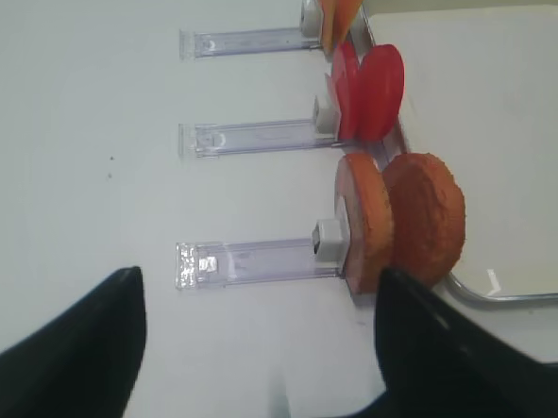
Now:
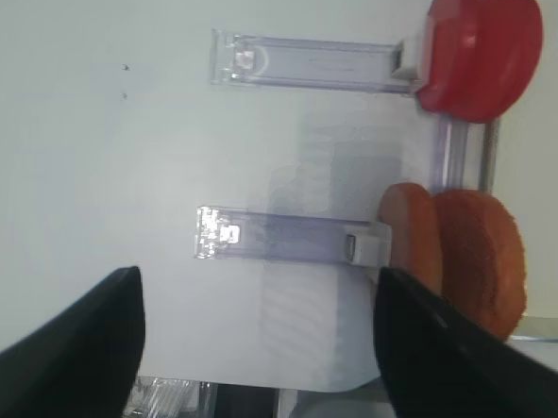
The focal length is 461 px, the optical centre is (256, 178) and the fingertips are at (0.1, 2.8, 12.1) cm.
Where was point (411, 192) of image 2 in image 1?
[354, 160]
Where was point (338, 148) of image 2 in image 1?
[291, 189]
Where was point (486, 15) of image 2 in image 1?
[366, 65]
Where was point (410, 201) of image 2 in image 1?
[354, 167]
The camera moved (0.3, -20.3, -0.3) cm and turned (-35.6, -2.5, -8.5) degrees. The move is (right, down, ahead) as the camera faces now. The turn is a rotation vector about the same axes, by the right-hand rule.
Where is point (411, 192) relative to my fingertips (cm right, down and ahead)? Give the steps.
In image 1: (354, 160)
Lens distortion: small
Corrected for the turn = (354, 160) rotated by (35.6, 2.5, 8.5) degrees = (431, -158)
Parallax in y = -158 - 192 = -350 px
Pixels from centre = -158 - 178 = -336 px
Depth = (focal length * move down - pixels from centre * move ahead) / parallax = (461 * (-20.3) - (-336) * (-0.3)) / (-350) = (-9358.3 - 100.8) / (-350) = -9459.1 / (-350) = 27.0 cm
Right of the camera = (x - centre x) * depth / focal length = (411 - 256) * 27.0 / 461 = 9.1 cm
Down from the camera = (y - centre y) * depth / focal length = (192 - 178) * 27.0 / 461 = 0.8 cm
Offset = (right, down, depth) - fingertips = (9.1, 0.8, 27.0) - (0.1, 2.8, 12.1) = (9.0, -2.0, 14.9) cm
Between the fingers? no
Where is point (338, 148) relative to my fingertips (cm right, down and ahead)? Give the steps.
In image 1: (291, 189)
Lens distortion: small
Corrected for the turn = (291, 189) rotated by (35.6, 2.5, 8.5) degrees = (344, -126)
Parallax in y = -126 - 148 = -274 px
Pixels from centre = -126 - 178 = -304 px
Depth = (focal length * move down - pixels from centre * move ahead) / parallax = (461 * (-20.3) - (-304) * (-0.3)) / (-274) = (-9358.3 - 91.2) / (-274) = -9449.5 / (-274) = 34.5 cm
Right of the camera = (x - centre x) * depth / focal length = (338 - 256) * 34.5 / 461 = 6.1 cm
Down from the camera = (y - centre y) * depth / focal length = (148 - 178) * 34.5 / 461 = -2.2 cm
Offset = (right, down, depth) - fingertips = (6.1, -2.2, 34.5) - (0.1, 2.8, 12.1) = (6.0, -5.0, 22.4) cm
Between the fingers? no
